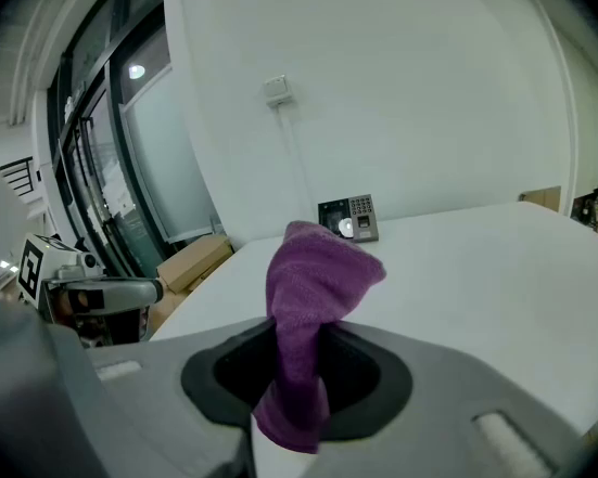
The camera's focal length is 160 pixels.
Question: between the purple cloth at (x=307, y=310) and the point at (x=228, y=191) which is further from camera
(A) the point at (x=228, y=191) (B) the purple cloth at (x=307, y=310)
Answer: (A) the point at (x=228, y=191)

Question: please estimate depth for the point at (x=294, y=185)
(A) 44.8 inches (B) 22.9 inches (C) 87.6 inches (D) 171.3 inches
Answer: (B) 22.9 inches

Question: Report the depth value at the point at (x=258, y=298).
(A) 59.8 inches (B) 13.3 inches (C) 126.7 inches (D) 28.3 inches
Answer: (B) 13.3 inches

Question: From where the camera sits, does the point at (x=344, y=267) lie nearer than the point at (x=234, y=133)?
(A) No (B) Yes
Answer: (B) Yes

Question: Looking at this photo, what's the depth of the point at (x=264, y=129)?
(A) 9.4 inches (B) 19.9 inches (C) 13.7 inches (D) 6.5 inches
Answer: (B) 19.9 inches

